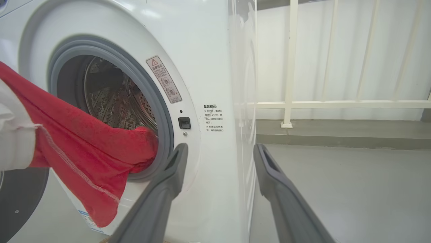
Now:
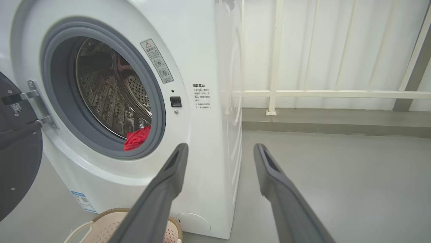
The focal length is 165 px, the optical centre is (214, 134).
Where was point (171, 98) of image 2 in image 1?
[179, 118]
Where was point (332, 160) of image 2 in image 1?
[357, 178]
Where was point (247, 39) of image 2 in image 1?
[259, 50]
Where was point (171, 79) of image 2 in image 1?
[180, 99]
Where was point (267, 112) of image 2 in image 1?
[282, 125]
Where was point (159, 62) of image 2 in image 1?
[166, 81]
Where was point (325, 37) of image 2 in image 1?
[343, 45]
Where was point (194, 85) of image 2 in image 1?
[204, 105]
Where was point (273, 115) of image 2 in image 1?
[289, 127]
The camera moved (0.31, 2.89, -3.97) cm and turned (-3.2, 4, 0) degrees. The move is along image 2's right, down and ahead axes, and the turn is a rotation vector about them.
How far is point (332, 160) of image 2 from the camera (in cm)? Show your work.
In image 1: (357, 178)
Lens distortion: too large to triangulate
Depth ~ 84.5 cm
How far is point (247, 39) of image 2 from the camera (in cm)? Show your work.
In image 1: (259, 50)
Lens distortion: small
Corrected for the turn = (259, 50) rotated by (3.2, -4, 0) degrees = (248, 40)
Shift in x = 248 - 247 = 1 px, too small to triangulate
Depth ~ 112.2 cm
